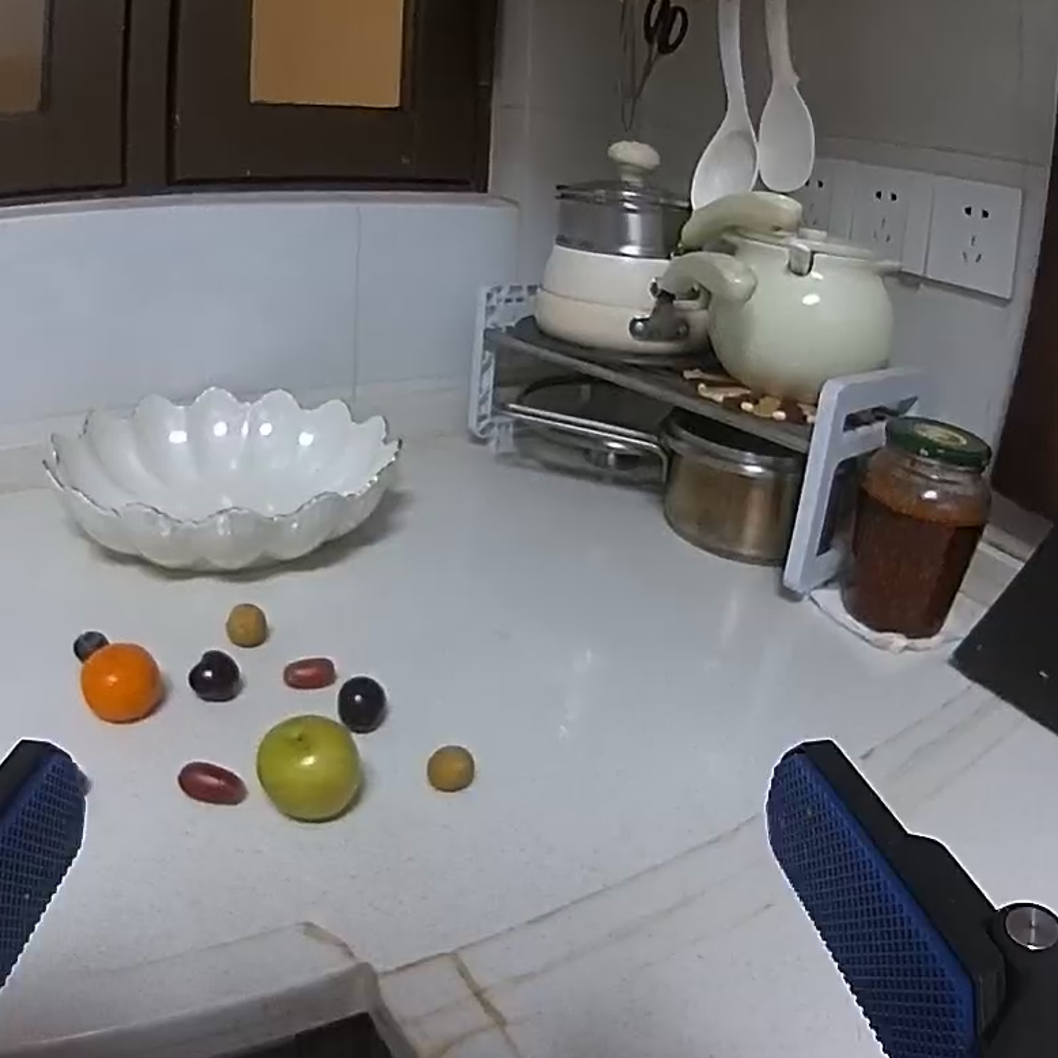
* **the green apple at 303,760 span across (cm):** 5
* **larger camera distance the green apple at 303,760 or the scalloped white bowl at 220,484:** scalloped white bowl
